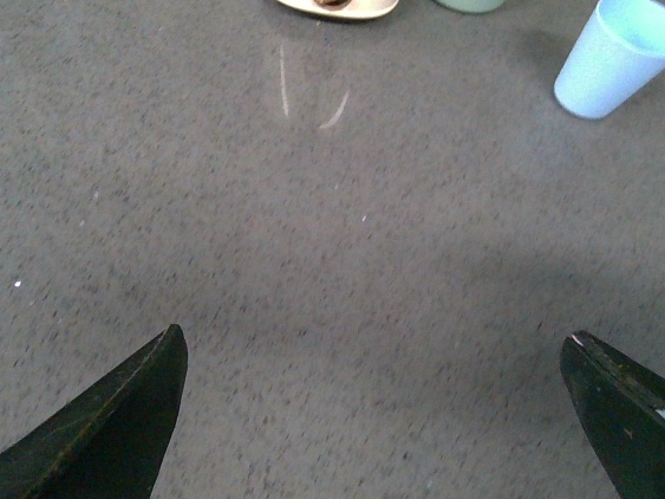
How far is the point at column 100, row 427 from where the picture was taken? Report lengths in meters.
0.069 metres
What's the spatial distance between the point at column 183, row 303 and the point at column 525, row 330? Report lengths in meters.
0.226 metres
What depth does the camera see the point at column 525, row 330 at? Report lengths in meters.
0.320 metres
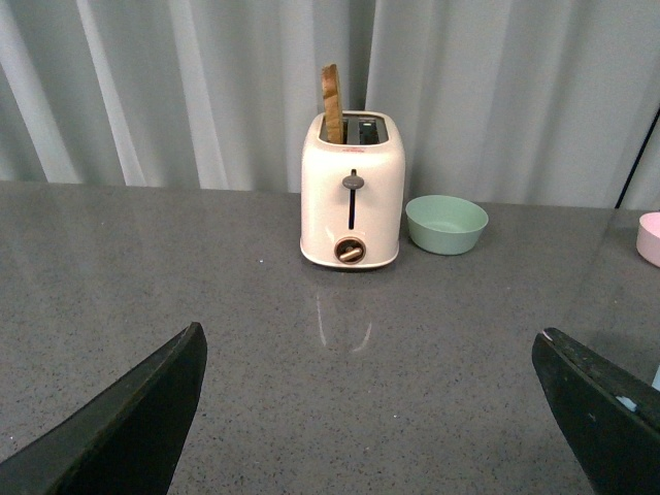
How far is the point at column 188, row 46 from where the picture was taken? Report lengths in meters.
0.631 metres
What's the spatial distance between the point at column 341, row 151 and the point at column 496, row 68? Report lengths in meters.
0.319 metres
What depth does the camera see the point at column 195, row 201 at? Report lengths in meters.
0.741 metres
